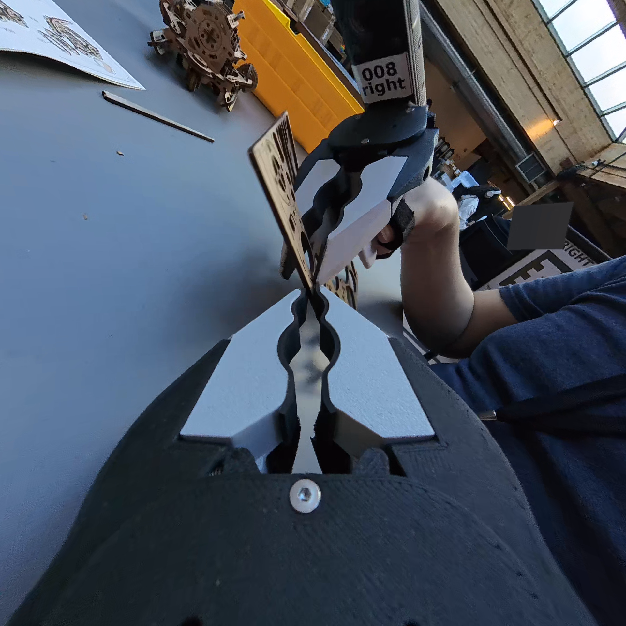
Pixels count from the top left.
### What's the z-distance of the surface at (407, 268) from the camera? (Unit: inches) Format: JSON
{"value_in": 12.4}

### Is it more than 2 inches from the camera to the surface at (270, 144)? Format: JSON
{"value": true}

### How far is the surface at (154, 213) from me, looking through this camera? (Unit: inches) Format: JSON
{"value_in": 7.1}

